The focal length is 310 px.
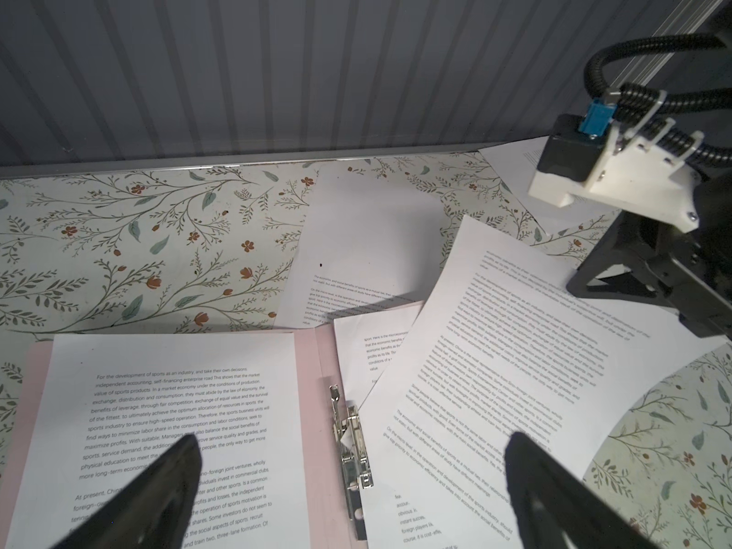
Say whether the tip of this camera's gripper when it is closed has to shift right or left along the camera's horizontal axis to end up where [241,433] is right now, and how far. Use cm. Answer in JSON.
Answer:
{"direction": "left", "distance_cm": 10.8}

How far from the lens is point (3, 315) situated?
308 mm

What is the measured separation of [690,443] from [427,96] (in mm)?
597

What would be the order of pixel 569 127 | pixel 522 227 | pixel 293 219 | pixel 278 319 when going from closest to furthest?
pixel 569 127
pixel 278 319
pixel 293 219
pixel 522 227

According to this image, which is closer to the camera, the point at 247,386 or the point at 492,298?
the point at 247,386

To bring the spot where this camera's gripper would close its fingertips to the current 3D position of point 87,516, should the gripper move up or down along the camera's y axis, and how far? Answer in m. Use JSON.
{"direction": "down", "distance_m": 0.099}

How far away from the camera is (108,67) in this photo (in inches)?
14.35

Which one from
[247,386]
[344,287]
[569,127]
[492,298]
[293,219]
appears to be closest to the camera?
[569,127]

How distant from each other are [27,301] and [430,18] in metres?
0.60

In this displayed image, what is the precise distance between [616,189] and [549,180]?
36 millimetres

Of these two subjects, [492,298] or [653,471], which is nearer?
[492,298]

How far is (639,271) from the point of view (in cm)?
22.2

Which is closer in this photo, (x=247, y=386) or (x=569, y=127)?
(x=569, y=127)

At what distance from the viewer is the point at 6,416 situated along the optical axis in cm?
27.1

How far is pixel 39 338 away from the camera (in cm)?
30.6

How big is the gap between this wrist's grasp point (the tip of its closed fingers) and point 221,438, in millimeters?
224

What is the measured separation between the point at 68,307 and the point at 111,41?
0.952 ft

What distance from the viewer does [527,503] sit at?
0.280 ft

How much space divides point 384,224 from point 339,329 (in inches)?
7.27

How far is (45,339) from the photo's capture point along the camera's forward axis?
0.31m

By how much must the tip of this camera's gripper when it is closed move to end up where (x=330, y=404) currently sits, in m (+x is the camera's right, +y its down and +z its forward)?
(-0.034, 0.080, 0.238)

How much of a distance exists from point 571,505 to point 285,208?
1.454ft

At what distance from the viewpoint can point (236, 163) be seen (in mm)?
485

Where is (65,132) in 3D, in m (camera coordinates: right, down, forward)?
(-0.414, -0.182, 0.405)

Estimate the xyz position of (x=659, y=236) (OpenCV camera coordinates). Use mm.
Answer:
(181, -22, 200)

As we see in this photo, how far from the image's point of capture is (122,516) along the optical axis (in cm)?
6.2

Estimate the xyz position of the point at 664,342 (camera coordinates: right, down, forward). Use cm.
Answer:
(25.1, 5.4, 27.1)
